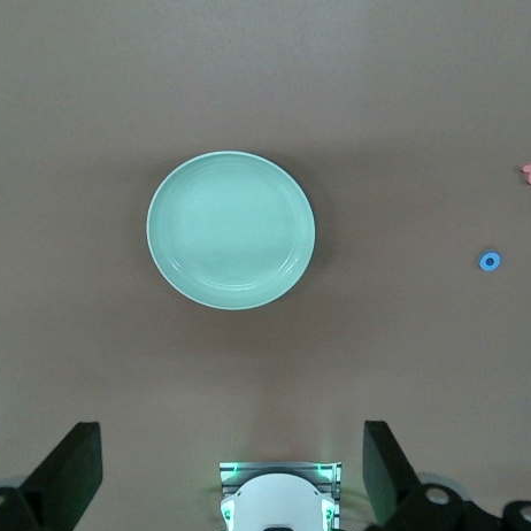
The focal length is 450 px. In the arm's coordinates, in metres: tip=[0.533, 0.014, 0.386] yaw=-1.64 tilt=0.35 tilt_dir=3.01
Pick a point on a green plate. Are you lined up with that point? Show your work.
Green plate: at (229, 223)
Where the gripper would land: (259, 173)
Gap right in the picture ~ -0.038 m
Gap up in the picture ~ -0.063 m
Picture right, in the arm's axes = (cos(yaw), sin(yaw)) = (cos(-1.64), sin(-1.64)) = (-0.069, -0.998)
Picture up, in the arm's axes = (-sin(yaw), cos(yaw)) = (0.998, -0.069)
Move = gap right * picture right + gap up * picture up = -0.038 * (-0.069, -0.998) + (-0.063) * (0.998, -0.069) = (-0.060, 0.042) m
New position = tip + move = (0.533, 0.014) + (-0.060, 0.042) = (0.473, 0.056) m
Distance to move = sqrt((-0.060)**2 + 0.042**2) = 0.073 m
Lined up (within 0.02 m)? 0.073 >= 0.02, so no
